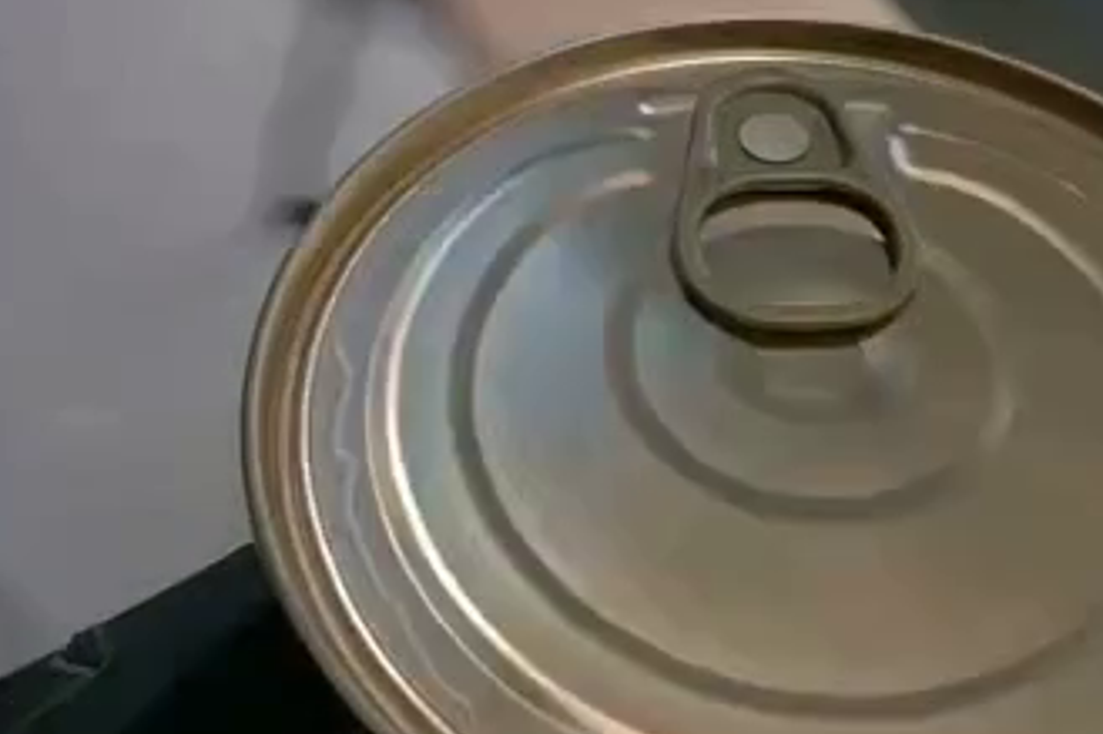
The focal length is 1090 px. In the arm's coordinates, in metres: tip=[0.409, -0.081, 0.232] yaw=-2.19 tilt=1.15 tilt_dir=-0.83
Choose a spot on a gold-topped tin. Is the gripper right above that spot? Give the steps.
Gold-topped tin: at (819, 491)
Going straight down, the gripper lands at: (807, 551)
Error right in the picture: about -0.014 m
Error up in the picture: about -0.013 m (measured in the arm's xy plane; from this camera angle, the point appears above the landing spot)
Picture right, in the arm's axes = (cos(yaw), sin(yaw)) = (cos(-2.19), sin(-2.19)) = (-0.580, -0.814)
Picture up, in the arm's axes = (-sin(yaw), cos(yaw)) = (0.814, -0.580)
Move = error right * picture right + error up * picture up = -0.014 * (-0.580, -0.814) + (-0.013) * (0.814, -0.580) = (-0.002, 0.019) m
Goal = tip + move = (0.409, -0.081) + (-0.002, 0.019) = (0.407, -0.062) m
Length of the move = sqrt((-0.002)^2 + 0.019^2) = 0.019 m
Lined up (within 0.02 m)? 0.019 < 0.02, so yes
